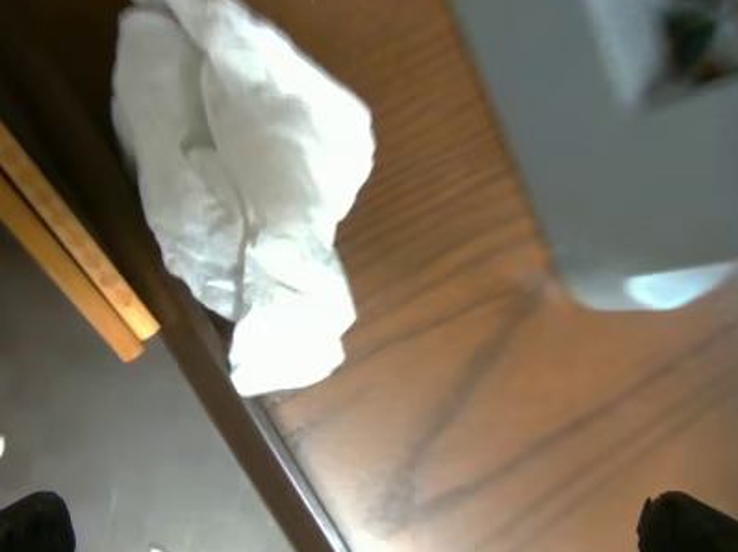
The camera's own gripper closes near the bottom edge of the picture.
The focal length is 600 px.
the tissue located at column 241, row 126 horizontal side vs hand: left
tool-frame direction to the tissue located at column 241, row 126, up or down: up
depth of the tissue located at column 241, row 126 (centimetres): 16.4
